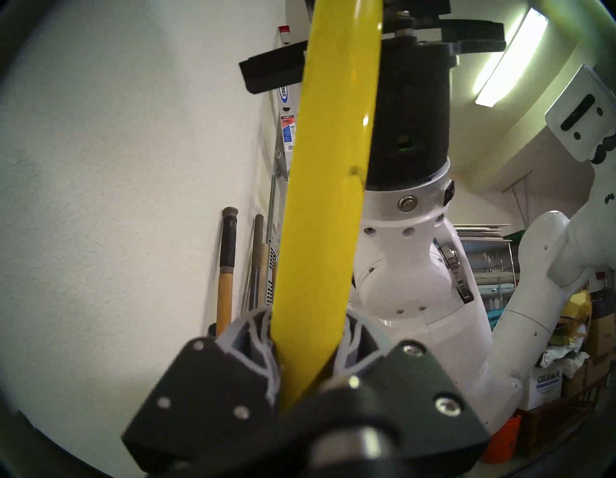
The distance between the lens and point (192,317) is 474 millimetres.
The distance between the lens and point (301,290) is 85 millimetres.
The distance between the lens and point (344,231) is 85 millimetres.
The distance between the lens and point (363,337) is 94 millimetres.
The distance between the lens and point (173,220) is 398 millimetres.
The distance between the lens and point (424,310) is 172 millimetres.
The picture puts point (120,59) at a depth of 224 millimetres.
